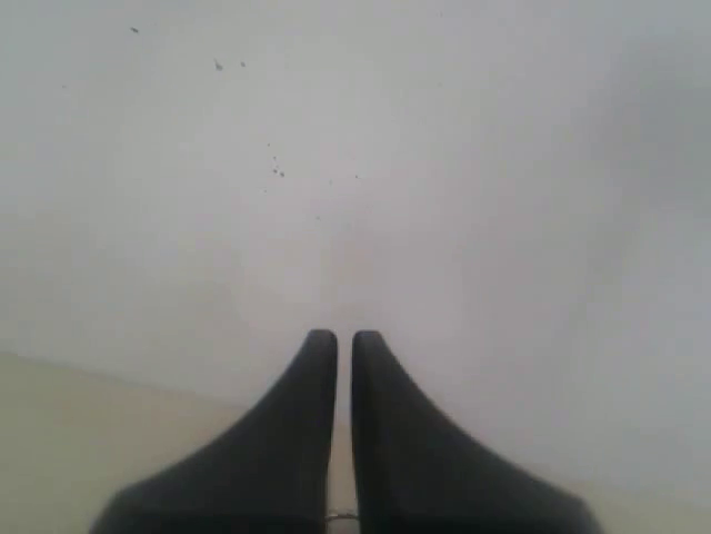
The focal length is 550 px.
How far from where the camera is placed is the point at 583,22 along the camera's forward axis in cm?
66.6

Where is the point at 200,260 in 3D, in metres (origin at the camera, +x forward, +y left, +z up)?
(0.677, 0.188, -0.024)

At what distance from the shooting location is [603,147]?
0.722m

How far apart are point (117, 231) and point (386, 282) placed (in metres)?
0.338

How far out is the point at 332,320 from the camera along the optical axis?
732mm

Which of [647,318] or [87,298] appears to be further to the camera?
[647,318]

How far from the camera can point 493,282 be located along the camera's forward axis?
756 millimetres

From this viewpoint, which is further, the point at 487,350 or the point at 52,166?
the point at 487,350

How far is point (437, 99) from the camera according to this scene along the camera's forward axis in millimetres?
667

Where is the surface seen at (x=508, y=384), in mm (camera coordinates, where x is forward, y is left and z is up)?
(812, -229, -210)

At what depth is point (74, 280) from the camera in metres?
0.658

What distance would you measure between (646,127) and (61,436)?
0.781m

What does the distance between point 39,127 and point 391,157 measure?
0.398 metres

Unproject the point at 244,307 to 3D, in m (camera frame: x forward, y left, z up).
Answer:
(0.705, 0.139, -0.085)

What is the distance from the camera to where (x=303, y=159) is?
2.171 feet

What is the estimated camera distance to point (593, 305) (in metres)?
0.793

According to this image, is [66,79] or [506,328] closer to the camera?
[66,79]

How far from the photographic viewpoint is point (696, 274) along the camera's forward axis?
31.67 inches

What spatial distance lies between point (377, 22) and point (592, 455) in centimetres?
72.8

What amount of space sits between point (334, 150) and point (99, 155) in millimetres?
267

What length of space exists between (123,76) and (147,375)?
0.369 m
